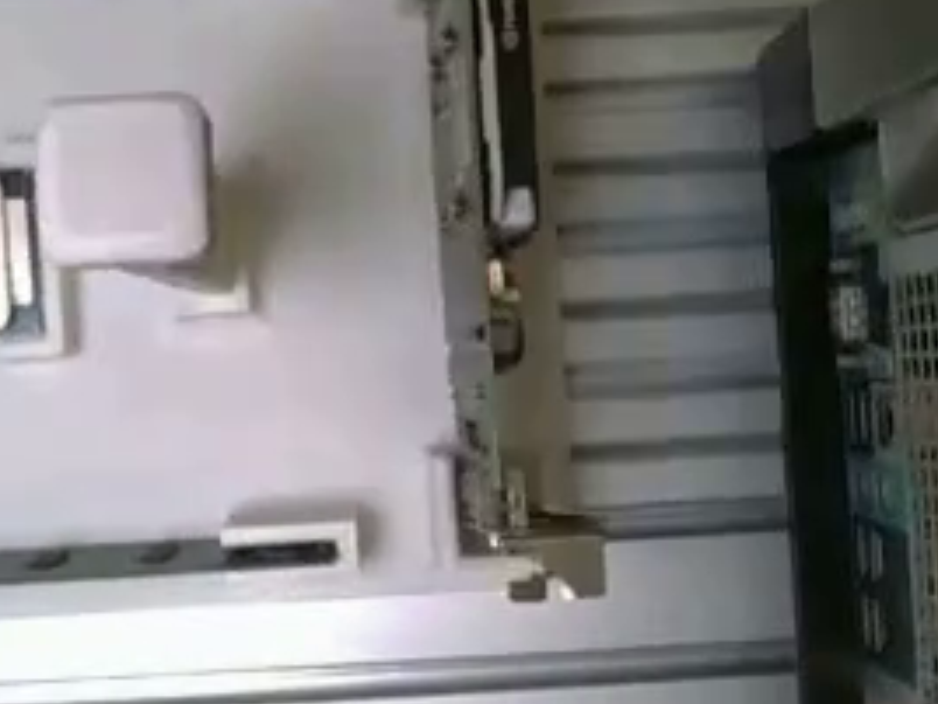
Q1. With x increasing toward the image's left edge, which of the white block located at (127,187) or the white fixture has the smaller x? Format: JSON
A1. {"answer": "the white fixture"}

Q2. If you walked around to the far side and faced the camera, would the white fixture be on your left or right relative to the upright black card located at (495,120)? Format: JSON
A2. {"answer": "right"}

Q3. With pixel rows counted downward from the top edge, which has the smaller row number, the white fixture or the white block located at (127,187)? Format: JSON
A3. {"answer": "the white block"}

Q4. If you slide a card upward over the picture from the bottom, which of the white block located at (127,187) or the white fixture disappears sooner? Format: JSON
A4. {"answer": "the white fixture"}

Q5. If the upright black card located at (495,120) stays put and the white block located at (127,187) is nudged sideways toward it, is the white block located at (127,187) nudged left or right? Format: JSON
A5. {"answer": "right"}

